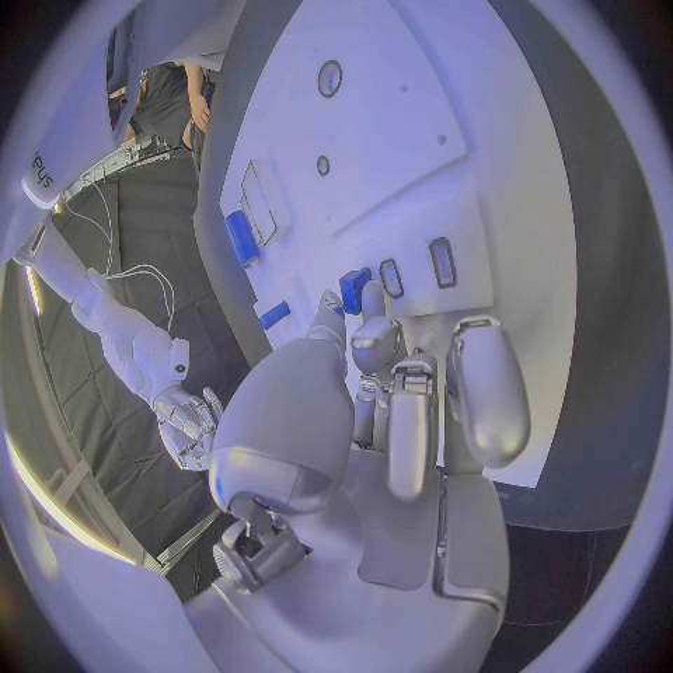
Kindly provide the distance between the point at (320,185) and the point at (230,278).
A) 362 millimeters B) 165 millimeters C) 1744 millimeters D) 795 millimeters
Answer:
A)
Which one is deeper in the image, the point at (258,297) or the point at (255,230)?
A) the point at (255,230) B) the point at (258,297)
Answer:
B)
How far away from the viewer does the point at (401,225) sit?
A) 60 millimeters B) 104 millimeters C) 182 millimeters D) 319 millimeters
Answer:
B)
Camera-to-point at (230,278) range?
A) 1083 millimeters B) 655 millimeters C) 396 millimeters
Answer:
C)
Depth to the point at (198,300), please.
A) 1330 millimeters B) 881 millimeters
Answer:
B)
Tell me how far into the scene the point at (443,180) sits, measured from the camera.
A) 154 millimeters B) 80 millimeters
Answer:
B)
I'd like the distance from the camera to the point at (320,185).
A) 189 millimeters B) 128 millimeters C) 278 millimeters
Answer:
B)
